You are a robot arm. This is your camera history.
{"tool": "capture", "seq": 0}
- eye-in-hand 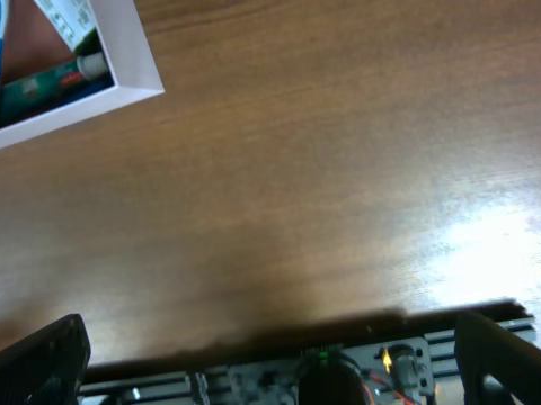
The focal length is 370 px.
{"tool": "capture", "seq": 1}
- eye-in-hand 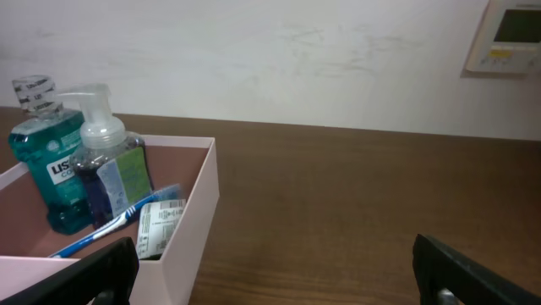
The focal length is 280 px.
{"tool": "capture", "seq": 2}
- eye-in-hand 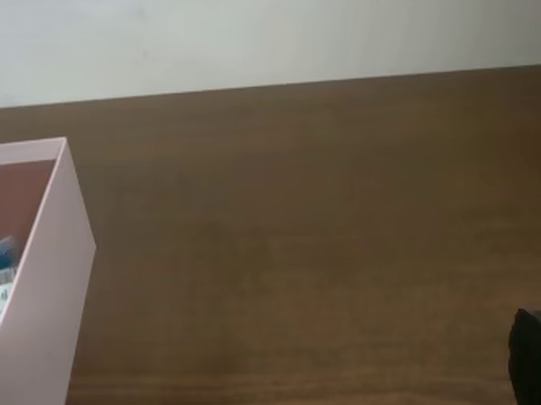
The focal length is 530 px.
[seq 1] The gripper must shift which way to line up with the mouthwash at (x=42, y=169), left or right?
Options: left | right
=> left
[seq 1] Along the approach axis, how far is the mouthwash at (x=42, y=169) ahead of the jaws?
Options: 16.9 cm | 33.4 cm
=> 16.9 cm
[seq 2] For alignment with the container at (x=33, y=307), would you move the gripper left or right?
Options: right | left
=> left
